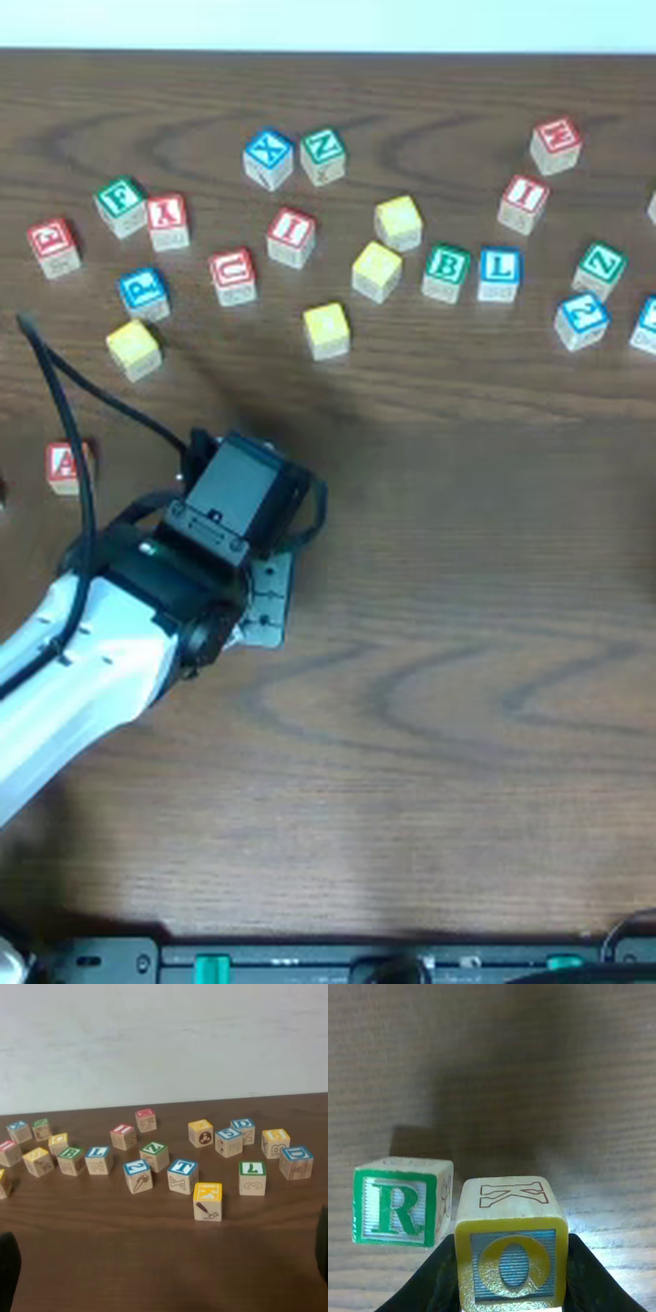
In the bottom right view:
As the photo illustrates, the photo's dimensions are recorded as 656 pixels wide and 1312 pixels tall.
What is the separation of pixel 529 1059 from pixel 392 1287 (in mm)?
123

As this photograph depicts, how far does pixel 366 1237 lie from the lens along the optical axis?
10.6 cm

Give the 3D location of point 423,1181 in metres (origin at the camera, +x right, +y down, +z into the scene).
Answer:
(-0.024, 0.011, 0.103)

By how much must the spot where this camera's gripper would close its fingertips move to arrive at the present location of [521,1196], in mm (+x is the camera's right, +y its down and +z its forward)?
(5, -19, -6)

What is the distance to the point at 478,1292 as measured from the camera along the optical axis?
0.263 ft

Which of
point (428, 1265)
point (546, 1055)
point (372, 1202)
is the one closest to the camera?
point (428, 1265)

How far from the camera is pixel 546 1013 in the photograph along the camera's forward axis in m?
0.125

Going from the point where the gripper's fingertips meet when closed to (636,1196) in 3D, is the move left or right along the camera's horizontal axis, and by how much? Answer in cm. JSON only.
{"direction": "right", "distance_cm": 6.2}

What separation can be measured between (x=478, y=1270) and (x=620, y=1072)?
100 millimetres

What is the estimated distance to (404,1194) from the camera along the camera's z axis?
0.341 ft

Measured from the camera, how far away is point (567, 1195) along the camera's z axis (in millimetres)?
132

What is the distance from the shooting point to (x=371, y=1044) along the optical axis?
5.15 inches

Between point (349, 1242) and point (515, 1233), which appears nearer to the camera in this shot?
point (515, 1233)

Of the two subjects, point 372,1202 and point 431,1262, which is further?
point 372,1202

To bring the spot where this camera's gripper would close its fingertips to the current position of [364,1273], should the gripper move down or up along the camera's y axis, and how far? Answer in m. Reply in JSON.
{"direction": "down", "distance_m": 0.025}

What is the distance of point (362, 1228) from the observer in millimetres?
106

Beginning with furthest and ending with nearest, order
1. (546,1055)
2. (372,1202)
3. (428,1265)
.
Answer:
1. (546,1055)
2. (372,1202)
3. (428,1265)

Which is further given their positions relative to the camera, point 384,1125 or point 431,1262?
point 384,1125

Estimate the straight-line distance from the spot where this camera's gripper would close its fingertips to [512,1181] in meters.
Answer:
0.023

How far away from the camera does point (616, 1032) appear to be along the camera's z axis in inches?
4.90

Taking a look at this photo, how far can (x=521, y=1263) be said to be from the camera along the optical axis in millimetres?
78

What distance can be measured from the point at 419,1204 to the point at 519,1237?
4.2 centimetres

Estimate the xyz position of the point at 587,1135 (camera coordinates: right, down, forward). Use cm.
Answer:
(4.2, -0.5, 12.9)

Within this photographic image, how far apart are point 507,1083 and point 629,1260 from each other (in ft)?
0.323

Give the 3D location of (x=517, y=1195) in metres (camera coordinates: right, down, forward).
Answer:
(0.008, 0.014, 0.090)

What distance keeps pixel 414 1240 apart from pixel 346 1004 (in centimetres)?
10.4

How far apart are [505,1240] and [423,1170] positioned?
45mm
